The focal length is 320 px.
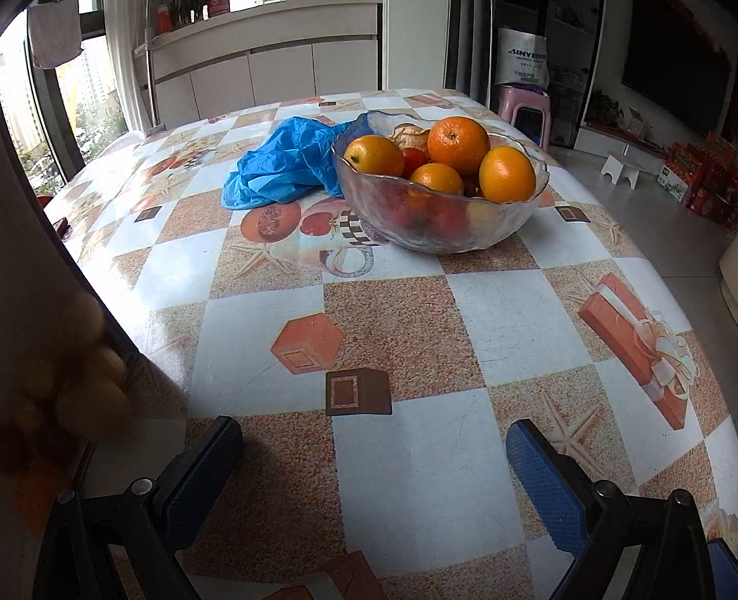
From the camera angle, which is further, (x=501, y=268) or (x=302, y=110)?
(x=302, y=110)

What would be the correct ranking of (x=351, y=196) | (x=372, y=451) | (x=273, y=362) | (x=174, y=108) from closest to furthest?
(x=372, y=451) → (x=273, y=362) → (x=351, y=196) → (x=174, y=108)

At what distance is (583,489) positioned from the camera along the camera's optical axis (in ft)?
0.188

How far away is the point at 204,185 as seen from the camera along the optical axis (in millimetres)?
250

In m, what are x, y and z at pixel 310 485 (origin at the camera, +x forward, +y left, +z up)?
(0.098, 0.021, -0.066)

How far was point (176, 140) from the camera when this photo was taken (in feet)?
1.228

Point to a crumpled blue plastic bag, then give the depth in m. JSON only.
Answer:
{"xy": [288, 169], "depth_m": 0.204}

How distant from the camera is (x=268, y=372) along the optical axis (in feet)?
0.421

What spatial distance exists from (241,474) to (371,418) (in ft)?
0.181

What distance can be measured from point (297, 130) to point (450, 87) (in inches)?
52.76

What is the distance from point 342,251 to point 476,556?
0.162m

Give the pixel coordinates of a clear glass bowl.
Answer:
[437,220]

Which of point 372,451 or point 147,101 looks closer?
point 372,451

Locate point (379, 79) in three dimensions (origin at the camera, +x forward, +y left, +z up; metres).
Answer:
(1.221, -0.042, 1.036)

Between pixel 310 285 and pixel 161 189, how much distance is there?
23.4 cm

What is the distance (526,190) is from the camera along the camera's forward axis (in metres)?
0.150

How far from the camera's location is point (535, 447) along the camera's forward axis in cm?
8.1

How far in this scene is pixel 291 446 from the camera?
0.351 feet

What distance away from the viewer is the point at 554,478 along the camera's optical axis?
0.066 metres
